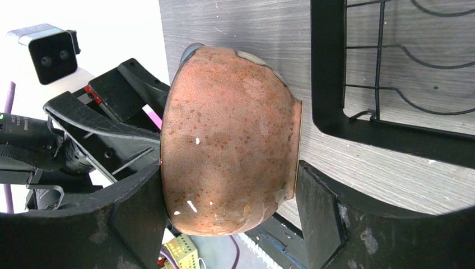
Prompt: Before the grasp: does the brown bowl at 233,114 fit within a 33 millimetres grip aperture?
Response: no

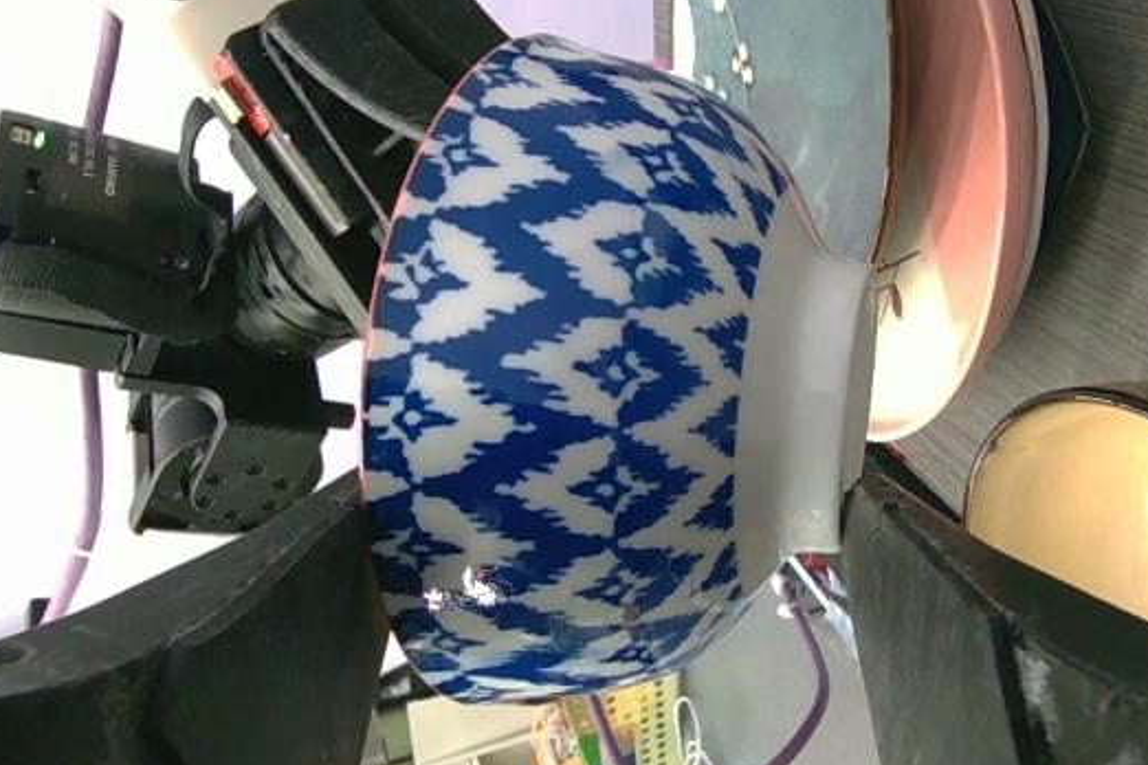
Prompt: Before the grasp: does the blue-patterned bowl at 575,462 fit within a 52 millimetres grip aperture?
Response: no

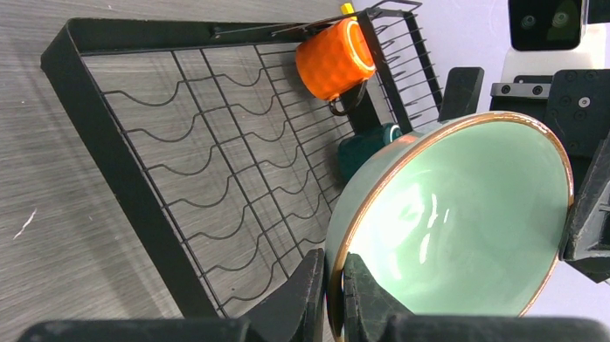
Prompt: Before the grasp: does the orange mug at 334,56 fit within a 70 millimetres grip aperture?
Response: no

